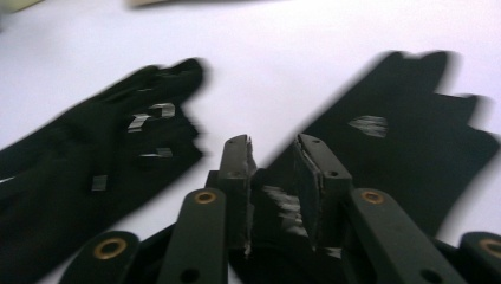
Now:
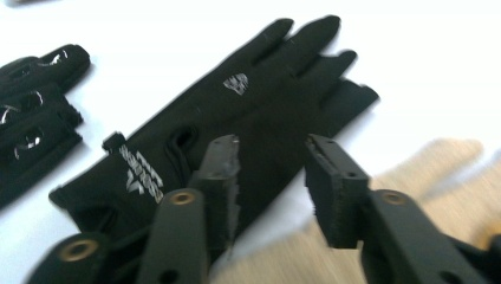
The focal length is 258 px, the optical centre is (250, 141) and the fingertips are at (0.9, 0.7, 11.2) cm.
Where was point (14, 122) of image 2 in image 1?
[149, 131]
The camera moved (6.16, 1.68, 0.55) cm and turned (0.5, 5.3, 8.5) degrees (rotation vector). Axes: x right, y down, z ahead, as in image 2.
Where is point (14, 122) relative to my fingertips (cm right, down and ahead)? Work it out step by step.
Match in image 1: (149, 131)
Lens distortion: small
With the camera's turn undone = (149, 131) rotated by (-0.5, -5.3, -8.5) degrees = (120, 150)
Parallax in x = 120 − 14 = 106 px
Pixels from centre = 120 − 250 = -130 px
Depth = (focal length × move right − pixels from centre × move ahead) ÷ parallax = (258 × 6.16 − (-130) × 0.55) ÷ 106 = (1589.28 − (-71.5)) ÷ 106 = 1660.78 ÷ 106 = 15.7 cm
Right of the camera = (x − centre x) × depth ÷ focal length = (14 − 250) × 15.7 ÷ 258 = -14.4 cm
Down from the camera = (y − centre y) × depth ÷ focal length = (122 − 141) × 15.7 ÷ 258 = -1.2 cm
Offset = (right, down, depth) − fingertips = (-14.4, -1.2, 15.7) − (0.9, 0.7, 11.2) = (-15.3, -1.9, 4.5) cm
Between the fingers? no
